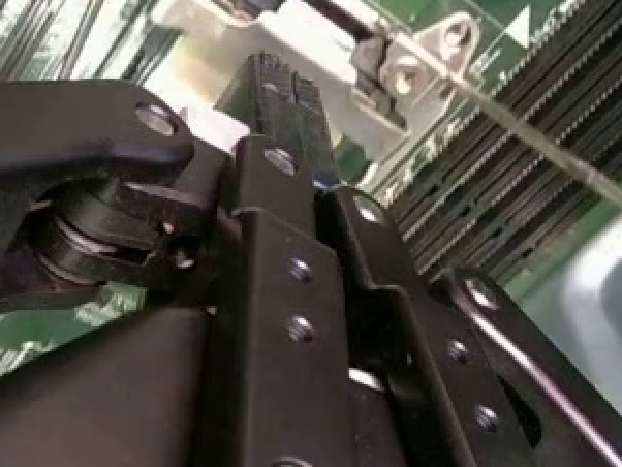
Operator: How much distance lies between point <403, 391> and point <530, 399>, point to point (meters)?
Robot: 0.029
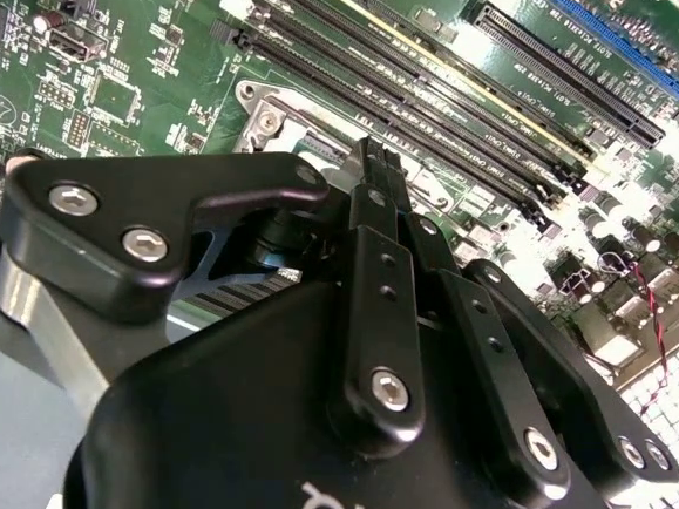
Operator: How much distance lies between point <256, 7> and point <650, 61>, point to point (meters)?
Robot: 0.140
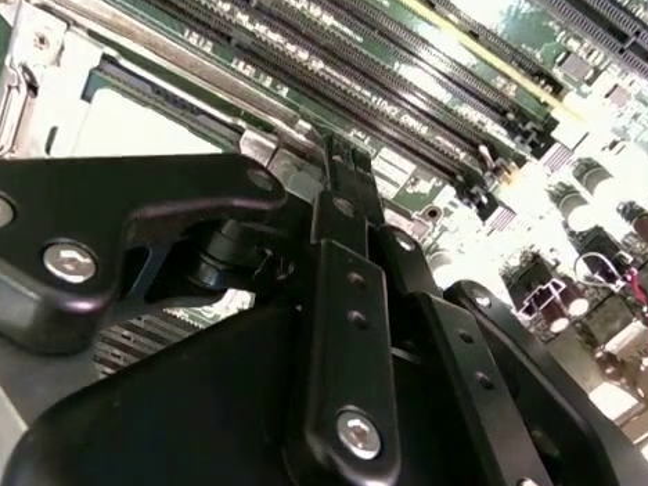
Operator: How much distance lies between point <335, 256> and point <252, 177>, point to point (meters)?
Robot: 0.027
